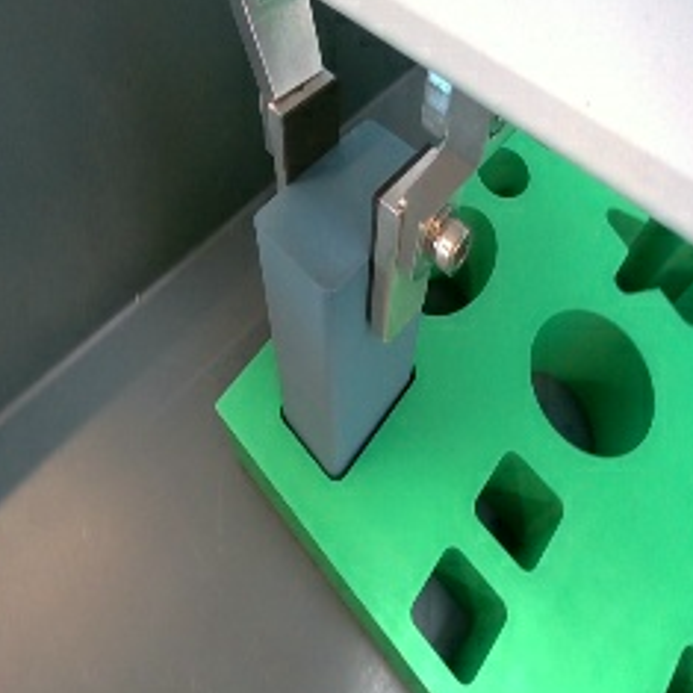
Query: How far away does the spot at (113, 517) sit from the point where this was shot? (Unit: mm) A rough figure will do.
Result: 221 millimetres
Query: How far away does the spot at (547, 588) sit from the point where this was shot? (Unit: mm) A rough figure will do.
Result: 175 millimetres
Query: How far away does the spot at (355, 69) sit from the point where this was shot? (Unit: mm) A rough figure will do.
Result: 305 millimetres
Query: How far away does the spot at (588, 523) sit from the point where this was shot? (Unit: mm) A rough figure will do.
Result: 186 millimetres
